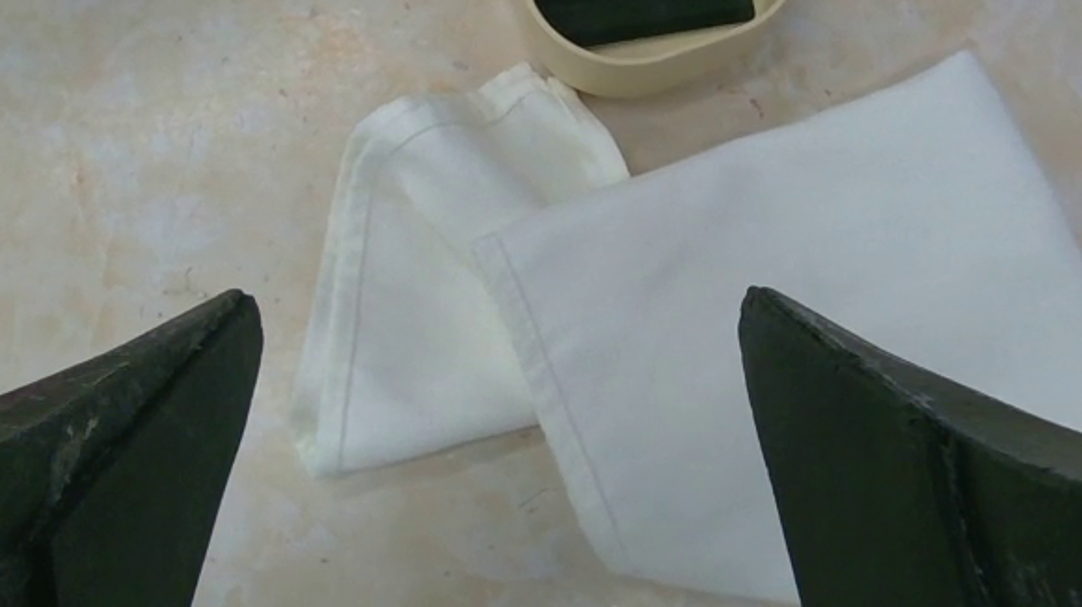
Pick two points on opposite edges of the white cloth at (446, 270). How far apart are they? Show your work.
Actual span: about 15.8 cm
Opposite edges: (373, 466), (523, 65)
Span in the image = sqrt((523 - 373)^2 + (466 - 65)^2) = 428 px
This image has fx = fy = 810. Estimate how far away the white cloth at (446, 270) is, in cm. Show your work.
Depth = focal length * actual span / span in the image = 810 * 15.8 / 428 = 29.9 cm
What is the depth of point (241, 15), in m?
0.329
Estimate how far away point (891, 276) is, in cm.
26.8
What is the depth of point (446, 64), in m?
0.322
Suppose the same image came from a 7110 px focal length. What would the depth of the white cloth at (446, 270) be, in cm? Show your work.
Depth = focal length * actual span / span in the image = 7110 * 15.8 / 428 = 262.5 cm
